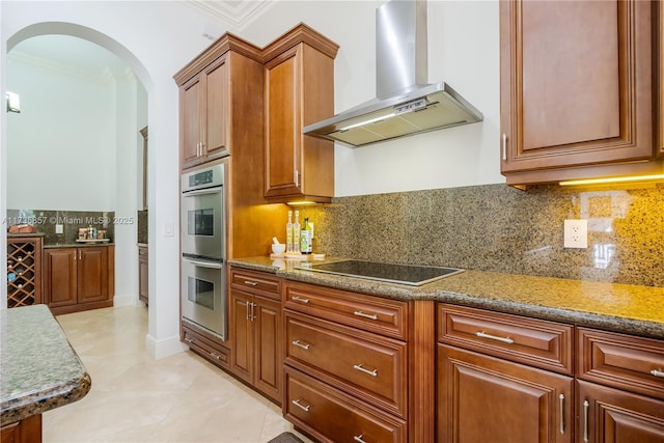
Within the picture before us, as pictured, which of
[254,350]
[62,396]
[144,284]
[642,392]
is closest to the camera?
[62,396]

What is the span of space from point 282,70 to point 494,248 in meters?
1.92

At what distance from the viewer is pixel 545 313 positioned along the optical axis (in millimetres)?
1019

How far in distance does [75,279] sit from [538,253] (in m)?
5.12

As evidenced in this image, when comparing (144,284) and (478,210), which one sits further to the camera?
(144,284)

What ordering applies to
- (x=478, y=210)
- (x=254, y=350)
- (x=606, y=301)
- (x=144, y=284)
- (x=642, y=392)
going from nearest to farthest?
(x=642, y=392), (x=606, y=301), (x=478, y=210), (x=254, y=350), (x=144, y=284)

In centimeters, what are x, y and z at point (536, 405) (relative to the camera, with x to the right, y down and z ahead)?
(67, 60, 104)

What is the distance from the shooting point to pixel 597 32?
116 cm

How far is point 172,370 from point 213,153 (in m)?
1.77

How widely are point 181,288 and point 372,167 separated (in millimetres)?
2066

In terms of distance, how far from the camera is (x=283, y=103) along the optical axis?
2.40 meters

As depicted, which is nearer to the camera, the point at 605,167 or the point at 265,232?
the point at 605,167

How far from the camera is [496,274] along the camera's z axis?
5.36 feet

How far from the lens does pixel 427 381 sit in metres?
1.27

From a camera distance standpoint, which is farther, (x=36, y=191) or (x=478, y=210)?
(x=36, y=191)

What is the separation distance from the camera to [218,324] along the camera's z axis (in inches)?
95.0

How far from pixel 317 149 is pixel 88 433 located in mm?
2236

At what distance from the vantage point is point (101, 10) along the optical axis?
2580mm

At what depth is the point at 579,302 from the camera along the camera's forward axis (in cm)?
106

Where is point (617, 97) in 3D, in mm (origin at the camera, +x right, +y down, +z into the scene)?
(1019, -444, 1131)

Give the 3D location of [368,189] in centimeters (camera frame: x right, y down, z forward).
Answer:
(26, -23, 227)

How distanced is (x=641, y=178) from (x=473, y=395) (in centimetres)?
107

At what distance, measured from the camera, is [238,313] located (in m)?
2.27
